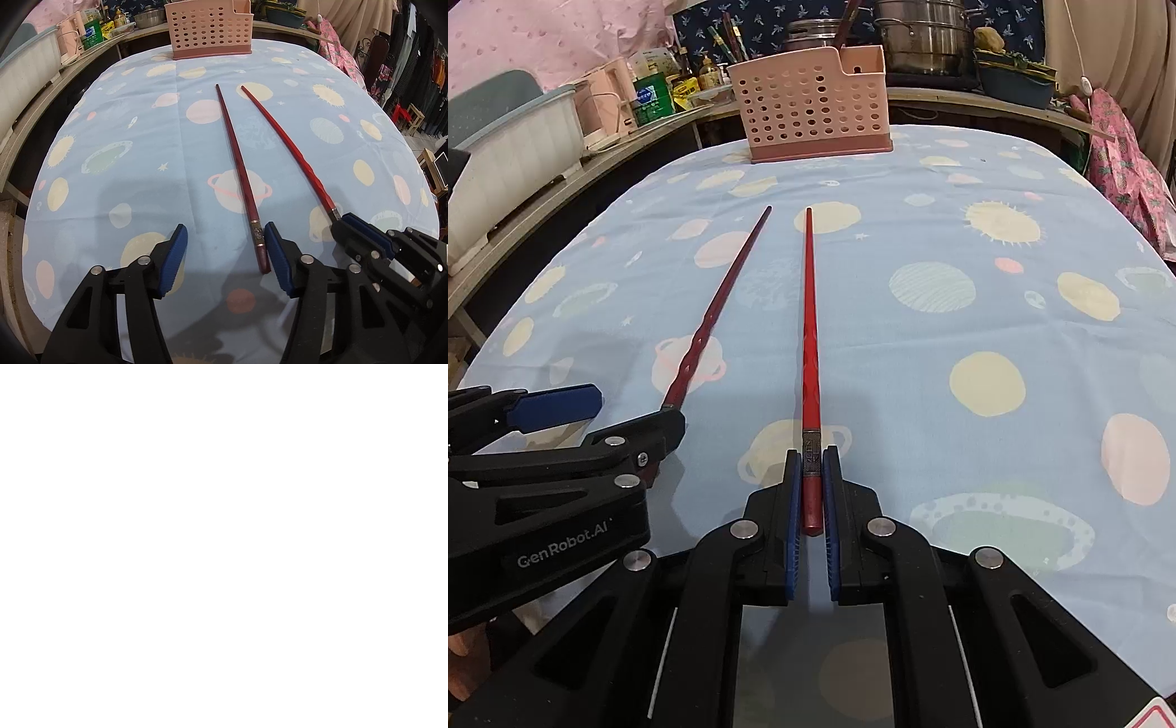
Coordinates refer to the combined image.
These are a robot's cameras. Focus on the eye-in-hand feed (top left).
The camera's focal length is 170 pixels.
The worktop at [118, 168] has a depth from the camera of 6 in.
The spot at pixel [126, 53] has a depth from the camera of 24 in.
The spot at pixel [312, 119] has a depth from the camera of 8 in.
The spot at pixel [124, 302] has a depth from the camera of 4 in.
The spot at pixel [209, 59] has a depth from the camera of 12 in.
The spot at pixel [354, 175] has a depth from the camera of 6 in.
